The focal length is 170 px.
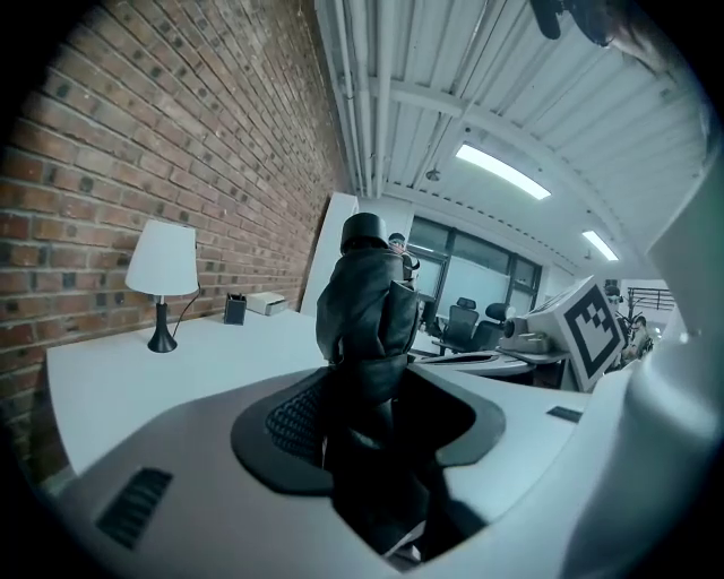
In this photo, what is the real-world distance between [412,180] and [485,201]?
1.31 m

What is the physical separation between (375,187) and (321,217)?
4.050 ft

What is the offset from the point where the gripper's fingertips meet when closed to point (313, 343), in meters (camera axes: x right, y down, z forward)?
(-0.243, 0.213, 0.660)

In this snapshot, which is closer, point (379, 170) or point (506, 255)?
point (379, 170)

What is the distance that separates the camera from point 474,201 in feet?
8.21

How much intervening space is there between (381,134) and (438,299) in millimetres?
2800

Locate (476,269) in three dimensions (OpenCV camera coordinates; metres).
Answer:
(2.338, -0.357, 3.168)

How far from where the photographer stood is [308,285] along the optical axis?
5.518 ft

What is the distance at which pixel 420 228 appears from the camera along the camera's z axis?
3176mm

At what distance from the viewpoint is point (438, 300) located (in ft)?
10.32

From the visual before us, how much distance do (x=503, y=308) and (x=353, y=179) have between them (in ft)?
8.38

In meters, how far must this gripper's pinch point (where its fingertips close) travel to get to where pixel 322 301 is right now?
0.06

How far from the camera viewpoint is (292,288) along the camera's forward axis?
5.005ft

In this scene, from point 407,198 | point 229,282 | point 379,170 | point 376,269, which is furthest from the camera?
point 407,198

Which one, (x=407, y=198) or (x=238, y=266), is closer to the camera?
(x=238, y=266)

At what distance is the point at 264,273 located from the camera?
1.03 meters

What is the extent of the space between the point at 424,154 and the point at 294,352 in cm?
259.7

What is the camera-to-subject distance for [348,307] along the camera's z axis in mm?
92

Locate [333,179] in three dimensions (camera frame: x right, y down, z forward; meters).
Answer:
(-0.332, -1.169, 1.664)

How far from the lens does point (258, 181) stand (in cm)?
71.7

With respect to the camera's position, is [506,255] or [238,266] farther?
[506,255]

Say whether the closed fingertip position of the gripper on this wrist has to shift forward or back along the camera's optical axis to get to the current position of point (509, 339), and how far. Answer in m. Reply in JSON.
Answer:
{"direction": "forward", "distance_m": 0.023}

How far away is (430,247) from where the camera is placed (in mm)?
3190

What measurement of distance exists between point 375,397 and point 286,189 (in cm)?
124.4

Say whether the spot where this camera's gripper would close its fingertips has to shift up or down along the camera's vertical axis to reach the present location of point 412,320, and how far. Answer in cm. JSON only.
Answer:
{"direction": "up", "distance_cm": 3.4}

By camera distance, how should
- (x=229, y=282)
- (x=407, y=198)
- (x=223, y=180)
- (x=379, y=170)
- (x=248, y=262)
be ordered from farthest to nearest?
(x=407, y=198) → (x=379, y=170) → (x=248, y=262) → (x=229, y=282) → (x=223, y=180)

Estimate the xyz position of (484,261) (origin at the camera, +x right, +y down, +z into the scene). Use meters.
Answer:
(2.568, -0.535, 3.186)
